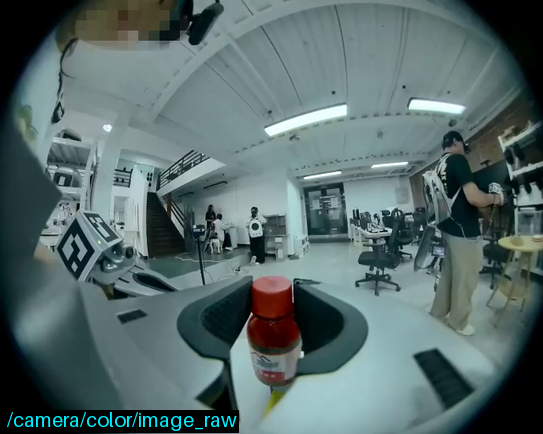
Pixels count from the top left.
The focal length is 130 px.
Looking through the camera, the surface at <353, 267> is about 242 cm away.
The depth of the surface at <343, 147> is 302 cm.
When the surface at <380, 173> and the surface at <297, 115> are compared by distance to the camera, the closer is the surface at <297, 115>.
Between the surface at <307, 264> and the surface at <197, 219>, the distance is 516 cm.
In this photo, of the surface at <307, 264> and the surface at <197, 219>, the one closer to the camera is the surface at <307, 264>.
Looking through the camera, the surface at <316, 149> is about 316 cm away.
